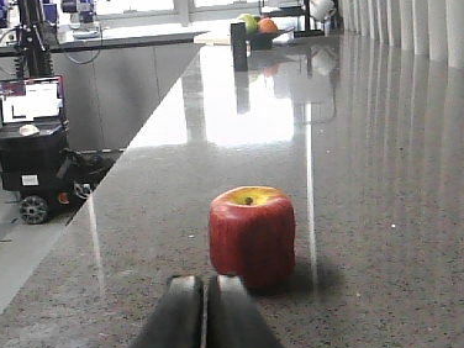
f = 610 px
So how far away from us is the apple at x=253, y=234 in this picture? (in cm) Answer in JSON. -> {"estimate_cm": 40.5}
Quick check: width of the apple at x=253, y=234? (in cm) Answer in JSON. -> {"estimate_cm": 5.8}
